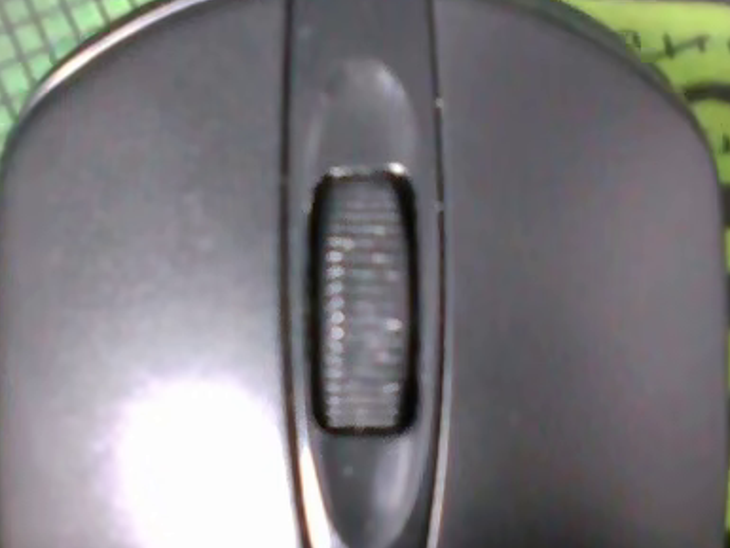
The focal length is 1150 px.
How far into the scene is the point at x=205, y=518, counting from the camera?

Its depth is about 8.8 cm.

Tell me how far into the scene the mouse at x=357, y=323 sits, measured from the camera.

Roughly 9.0 cm from the viewpoint.

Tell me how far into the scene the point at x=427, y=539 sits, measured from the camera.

I'd say 8.9 cm.

